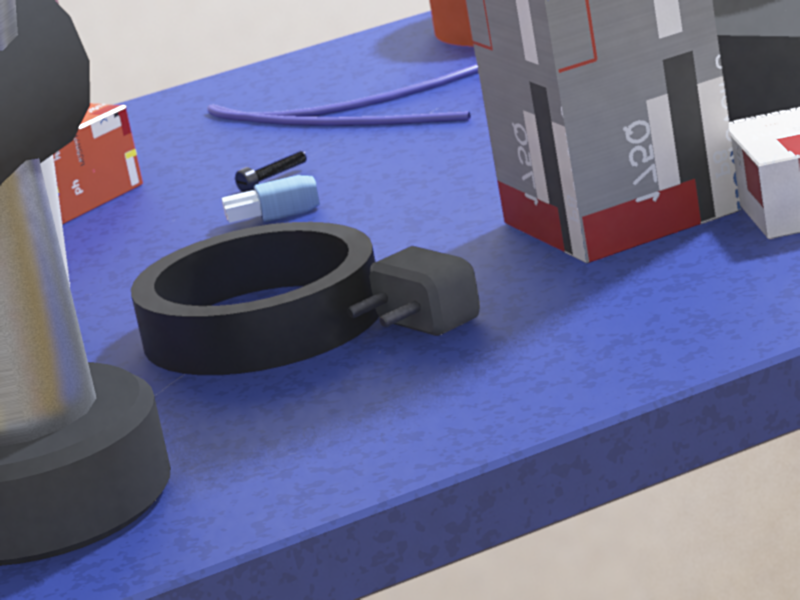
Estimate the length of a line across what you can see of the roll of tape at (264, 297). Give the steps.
Real size ~ 8.9 cm
Opposite edges: (138, 324), (369, 275)
Apparent size = sqrt((369 - 138)**2 + (324 - 275)**2) = 236 px
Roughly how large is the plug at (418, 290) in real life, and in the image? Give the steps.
Real size ~ 4.3 cm
Opposite edges: (370, 279), (479, 304)
Apparent size = sqrt((479 - 370)**2 + (304 - 279)**2) = 112 px
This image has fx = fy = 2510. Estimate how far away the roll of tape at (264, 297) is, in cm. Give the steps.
Depth = focal length * real size / apparent size = 2510 * 8.9 / 236 = 94.7 cm
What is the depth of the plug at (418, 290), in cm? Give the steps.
Depth = focal length * real size / apparent size = 2510 * 4.3 / 112 = 96.4 cm
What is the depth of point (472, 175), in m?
1.090
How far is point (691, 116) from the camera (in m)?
0.968
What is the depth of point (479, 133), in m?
1.144
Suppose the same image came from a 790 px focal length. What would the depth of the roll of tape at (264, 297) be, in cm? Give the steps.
Depth = focal length * real size / apparent size = 790 * 8.9 / 236 = 29.8 cm
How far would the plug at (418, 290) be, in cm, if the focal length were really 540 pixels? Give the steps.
Depth = focal length * real size / apparent size = 540 * 4.3 / 112 = 20.7 cm
